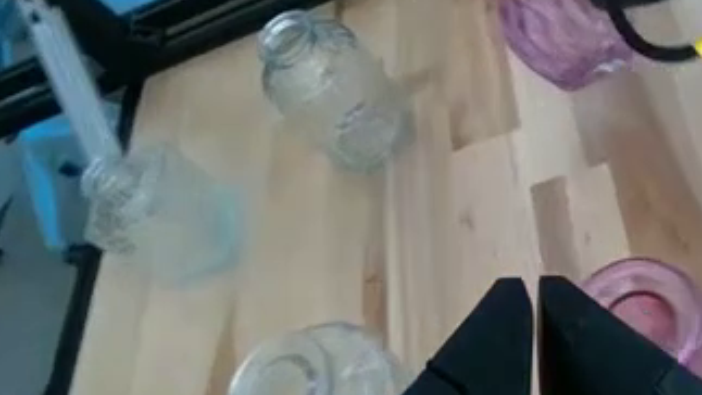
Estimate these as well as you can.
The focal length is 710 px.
What's the distance from my viewpoint to the surface at [279, 153]?
19.4 inches
Guess how far the surface at [385, 294] is from the lens.
15.3 inches
Depth of the surface at [303, 74] from the viewer?
15.4 inches
Tell me the distance from the viewpoint to the surface at [433, 59].
18.2 inches
Is it the case that the surface at [72, 9] lies farther from the camera than the surface at [170, 202]? Return a boolean.
true
From where this photo was taken, how far away is the surface at [138, 166]?
17.0 inches
